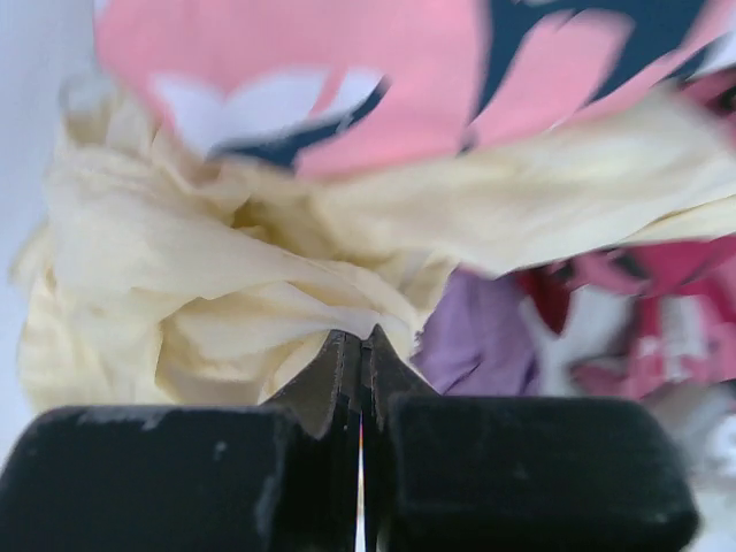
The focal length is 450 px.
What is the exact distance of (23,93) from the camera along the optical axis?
292 mm

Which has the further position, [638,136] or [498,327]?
[498,327]

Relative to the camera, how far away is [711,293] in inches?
13.42

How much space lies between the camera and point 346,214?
215mm

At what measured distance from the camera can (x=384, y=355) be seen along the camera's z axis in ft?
0.360

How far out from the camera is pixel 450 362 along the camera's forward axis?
0.967 ft

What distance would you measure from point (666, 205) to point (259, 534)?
23.8cm

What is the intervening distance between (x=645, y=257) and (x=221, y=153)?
0.824 feet

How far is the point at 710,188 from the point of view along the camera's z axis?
0.207 metres

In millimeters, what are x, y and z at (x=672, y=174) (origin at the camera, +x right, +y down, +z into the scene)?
(140, -48, 207)

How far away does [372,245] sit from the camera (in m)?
0.218

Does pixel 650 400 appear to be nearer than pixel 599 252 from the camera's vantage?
No

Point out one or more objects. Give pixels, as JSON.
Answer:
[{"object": "pink patterned cloth", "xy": [380, 69]}, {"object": "cream-yellow cloth", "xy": [208, 277]}]

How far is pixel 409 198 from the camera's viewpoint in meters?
0.213

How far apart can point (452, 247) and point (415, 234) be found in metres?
0.019

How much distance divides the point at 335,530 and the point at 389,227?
0.160 metres

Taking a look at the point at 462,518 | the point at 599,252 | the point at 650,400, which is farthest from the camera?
the point at 650,400

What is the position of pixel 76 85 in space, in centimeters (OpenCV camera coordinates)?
(-19.0, -12.5, 28.9)
